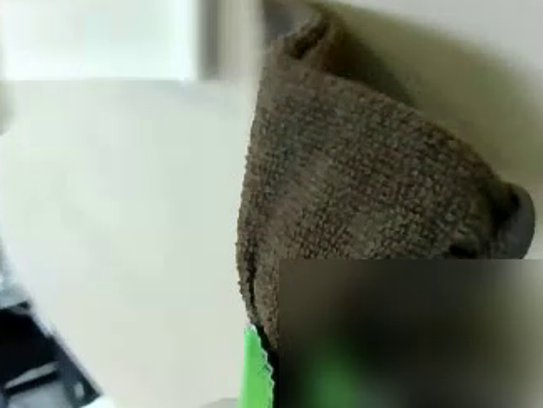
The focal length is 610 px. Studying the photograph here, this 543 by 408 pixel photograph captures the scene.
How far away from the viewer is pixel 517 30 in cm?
14.8

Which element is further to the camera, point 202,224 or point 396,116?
point 202,224

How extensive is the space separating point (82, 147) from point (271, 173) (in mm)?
281

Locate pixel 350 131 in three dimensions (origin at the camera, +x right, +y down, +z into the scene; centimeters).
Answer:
(1.8, -1.7, 13.9)

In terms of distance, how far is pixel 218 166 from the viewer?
0.27 metres

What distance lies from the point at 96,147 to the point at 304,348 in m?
0.31

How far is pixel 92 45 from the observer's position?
9.64 inches

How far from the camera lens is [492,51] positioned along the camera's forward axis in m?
0.15

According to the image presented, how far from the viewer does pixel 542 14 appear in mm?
140

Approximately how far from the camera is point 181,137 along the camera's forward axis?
293mm

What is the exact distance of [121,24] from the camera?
0.24 m

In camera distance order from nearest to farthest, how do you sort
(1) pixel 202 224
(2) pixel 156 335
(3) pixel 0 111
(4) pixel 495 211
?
(4) pixel 495 211
(3) pixel 0 111
(1) pixel 202 224
(2) pixel 156 335

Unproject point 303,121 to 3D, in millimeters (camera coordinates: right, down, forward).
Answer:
(8, -20, 146)

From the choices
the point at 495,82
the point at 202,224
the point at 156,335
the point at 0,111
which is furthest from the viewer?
the point at 156,335

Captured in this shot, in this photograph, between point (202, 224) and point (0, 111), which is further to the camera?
point (202, 224)

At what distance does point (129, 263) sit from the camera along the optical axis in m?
0.39

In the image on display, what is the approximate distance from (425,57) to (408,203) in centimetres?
6.2

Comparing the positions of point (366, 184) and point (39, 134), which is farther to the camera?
point (39, 134)

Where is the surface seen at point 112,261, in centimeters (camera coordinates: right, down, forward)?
(-10.9, 4.0, 40.8)

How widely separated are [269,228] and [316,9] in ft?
0.28

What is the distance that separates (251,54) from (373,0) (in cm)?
6.7

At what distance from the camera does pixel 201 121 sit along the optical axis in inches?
10.83

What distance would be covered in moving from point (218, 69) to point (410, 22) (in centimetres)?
10.5
